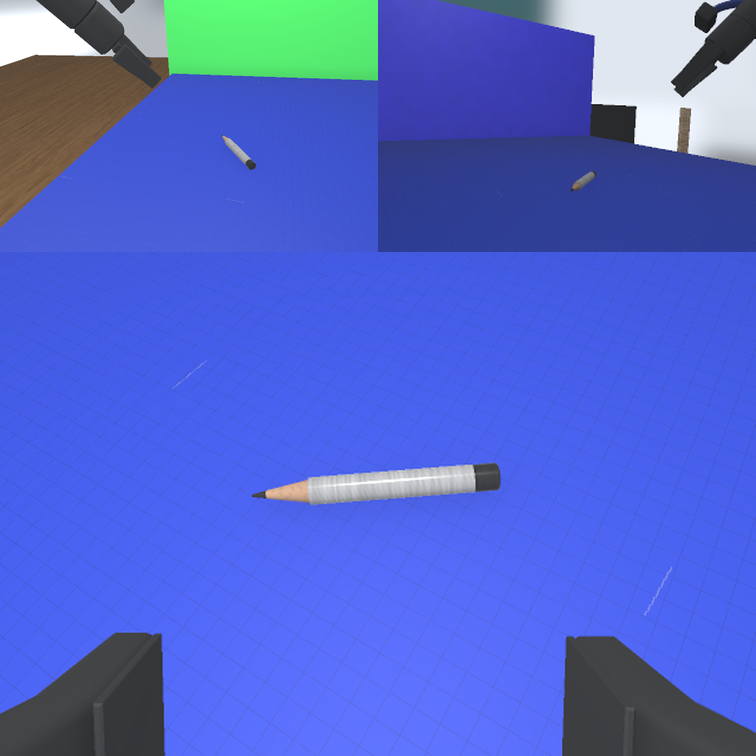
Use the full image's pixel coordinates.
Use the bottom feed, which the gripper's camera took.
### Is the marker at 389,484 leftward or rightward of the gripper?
Right

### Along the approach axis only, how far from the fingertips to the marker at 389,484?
24 centimetres

